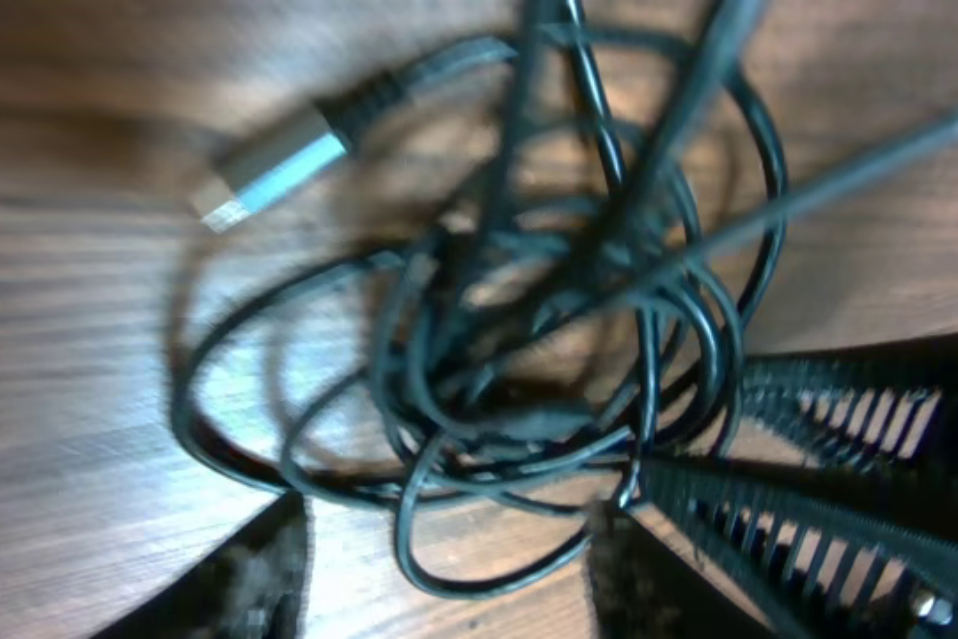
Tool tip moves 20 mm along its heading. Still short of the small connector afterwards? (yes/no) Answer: Yes.
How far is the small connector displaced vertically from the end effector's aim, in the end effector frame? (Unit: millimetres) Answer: Target offset 54 mm up.
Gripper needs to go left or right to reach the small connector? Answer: Looks like left.
